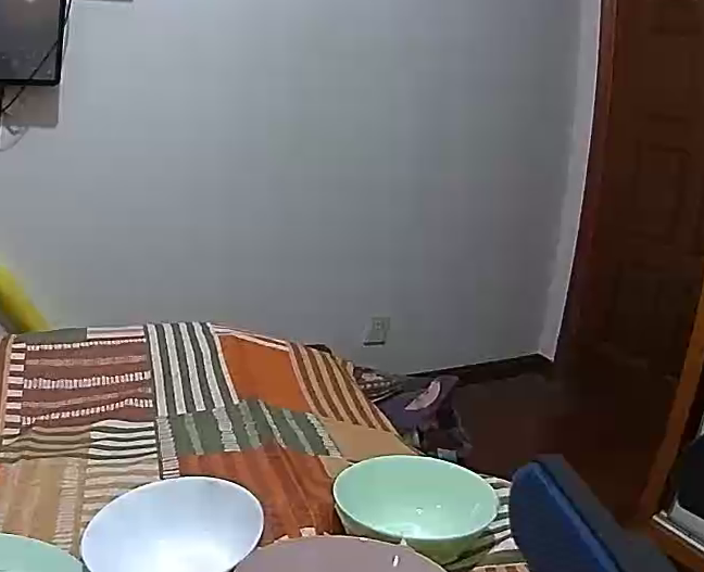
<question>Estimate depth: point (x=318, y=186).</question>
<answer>About 192.2 centimetres.</answer>
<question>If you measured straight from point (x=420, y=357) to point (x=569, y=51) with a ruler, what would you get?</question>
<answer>I get 128.9 centimetres.</answer>
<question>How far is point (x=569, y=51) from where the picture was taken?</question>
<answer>Its depth is about 237.1 centimetres.</answer>
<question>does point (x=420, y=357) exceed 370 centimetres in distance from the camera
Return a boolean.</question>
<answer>False</answer>
